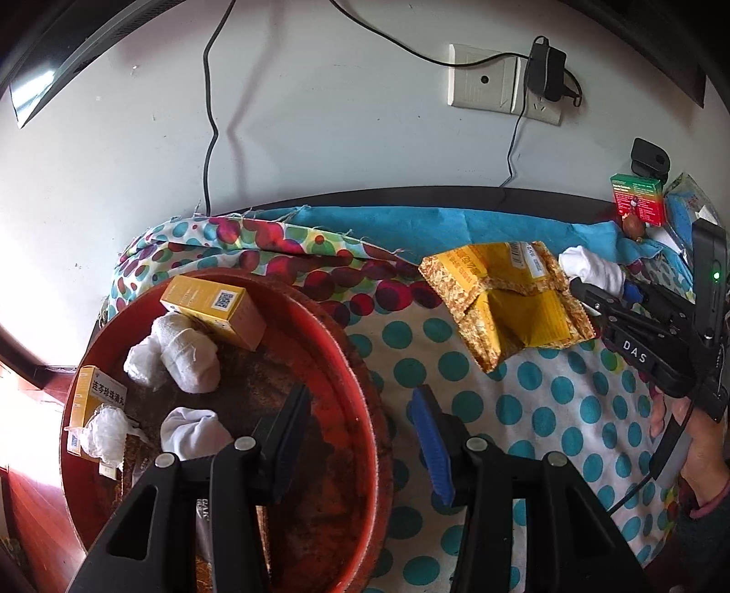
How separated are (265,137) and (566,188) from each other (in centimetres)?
46.3

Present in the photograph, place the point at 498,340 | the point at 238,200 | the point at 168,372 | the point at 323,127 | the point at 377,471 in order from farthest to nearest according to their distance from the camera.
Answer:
the point at 238,200 > the point at 323,127 > the point at 168,372 > the point at 498,340 > the point at 377,471

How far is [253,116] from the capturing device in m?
0.249

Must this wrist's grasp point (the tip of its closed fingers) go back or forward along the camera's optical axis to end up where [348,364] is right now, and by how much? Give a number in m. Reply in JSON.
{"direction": "forward", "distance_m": 0.041}

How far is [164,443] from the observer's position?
0.467 feet

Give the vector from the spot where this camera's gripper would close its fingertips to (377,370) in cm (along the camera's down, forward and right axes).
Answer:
(0.7, 7.7, 1.3)

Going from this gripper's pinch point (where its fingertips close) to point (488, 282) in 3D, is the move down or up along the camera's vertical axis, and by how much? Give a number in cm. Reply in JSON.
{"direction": "up", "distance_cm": 5.7}

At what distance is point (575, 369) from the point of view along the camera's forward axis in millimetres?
186

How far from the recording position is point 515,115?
0.822 feet

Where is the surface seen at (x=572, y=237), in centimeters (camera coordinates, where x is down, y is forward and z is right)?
(-10.0, 27.4, 27.4)

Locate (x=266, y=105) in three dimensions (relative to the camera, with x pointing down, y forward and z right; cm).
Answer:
(-24.1, 24.0, -10.8)

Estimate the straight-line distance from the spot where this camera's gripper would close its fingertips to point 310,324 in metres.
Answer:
0.086

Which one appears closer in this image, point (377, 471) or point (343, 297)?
point (377, 471)

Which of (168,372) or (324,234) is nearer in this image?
(168,372)

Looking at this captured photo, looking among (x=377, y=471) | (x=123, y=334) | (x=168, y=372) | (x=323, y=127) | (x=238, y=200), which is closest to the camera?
(x=377, y=471)

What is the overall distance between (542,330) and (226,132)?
0.392 metres

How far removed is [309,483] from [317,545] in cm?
4.7

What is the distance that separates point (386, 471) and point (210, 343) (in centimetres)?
15.5

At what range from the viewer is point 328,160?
12.34 inches

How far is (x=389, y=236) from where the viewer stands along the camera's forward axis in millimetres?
281

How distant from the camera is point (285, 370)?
212 mm

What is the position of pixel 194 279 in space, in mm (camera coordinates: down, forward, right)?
(-30, 204, -139)

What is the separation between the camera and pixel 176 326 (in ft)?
0.603

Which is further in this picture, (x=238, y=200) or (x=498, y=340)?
(x=238, y=200)

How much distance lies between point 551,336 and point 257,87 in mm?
380

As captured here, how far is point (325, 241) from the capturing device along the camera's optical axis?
0.861ft

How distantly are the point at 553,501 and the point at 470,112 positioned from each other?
0.375 meters
